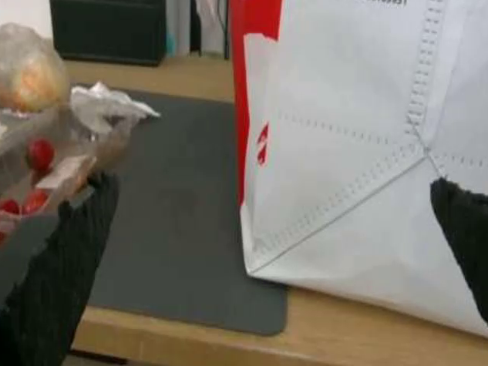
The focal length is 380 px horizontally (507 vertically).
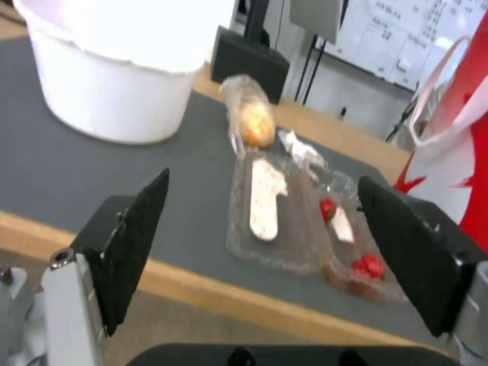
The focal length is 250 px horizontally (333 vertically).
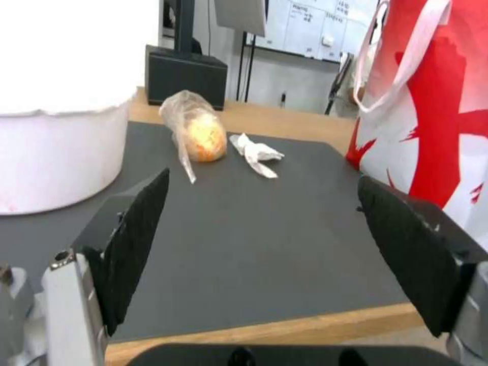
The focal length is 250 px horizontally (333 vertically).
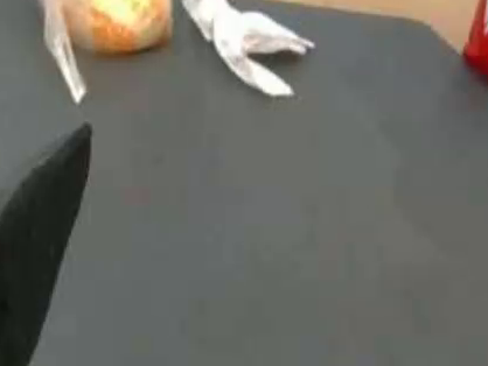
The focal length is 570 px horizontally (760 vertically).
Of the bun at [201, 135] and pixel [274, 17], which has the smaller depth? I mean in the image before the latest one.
the bun at [201, 135]
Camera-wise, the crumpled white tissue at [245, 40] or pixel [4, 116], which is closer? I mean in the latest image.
pixel [4, 116]
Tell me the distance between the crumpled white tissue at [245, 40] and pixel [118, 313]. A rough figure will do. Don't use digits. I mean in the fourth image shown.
twenty-three centimetres
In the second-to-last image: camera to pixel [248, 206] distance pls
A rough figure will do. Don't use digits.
thirty-four centimetres
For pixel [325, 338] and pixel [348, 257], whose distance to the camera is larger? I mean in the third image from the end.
pixel [348, 257]
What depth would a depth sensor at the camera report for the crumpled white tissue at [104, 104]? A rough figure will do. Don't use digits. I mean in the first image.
forty-eight centimetres
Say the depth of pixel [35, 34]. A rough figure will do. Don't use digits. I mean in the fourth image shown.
thirty-eight centimetres
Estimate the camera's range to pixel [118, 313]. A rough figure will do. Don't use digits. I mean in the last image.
twenty-three centimetres
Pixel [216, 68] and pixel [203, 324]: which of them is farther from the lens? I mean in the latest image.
pixel [216, 68]
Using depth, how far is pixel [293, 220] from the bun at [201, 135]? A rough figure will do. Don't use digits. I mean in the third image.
seventeen centimetres
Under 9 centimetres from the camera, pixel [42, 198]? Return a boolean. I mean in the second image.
false
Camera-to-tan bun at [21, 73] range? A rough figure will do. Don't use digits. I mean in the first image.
forty-eight centimetres
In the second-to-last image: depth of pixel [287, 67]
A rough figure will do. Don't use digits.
three hundred thirty-nine centimetres
